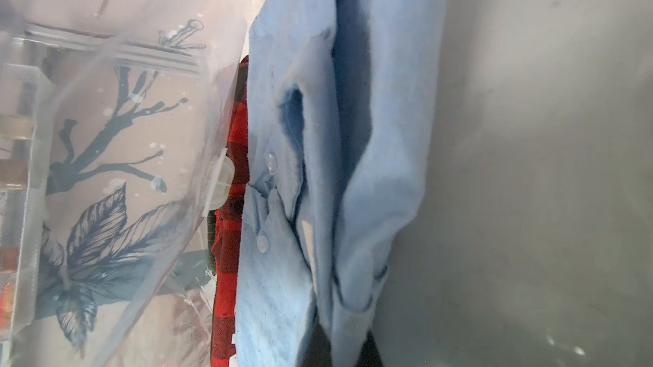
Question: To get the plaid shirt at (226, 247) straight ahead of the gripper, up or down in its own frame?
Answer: Down.

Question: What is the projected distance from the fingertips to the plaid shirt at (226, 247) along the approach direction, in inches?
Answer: 4.8 in.

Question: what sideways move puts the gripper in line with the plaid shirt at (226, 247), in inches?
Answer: Left by 4.0 in.

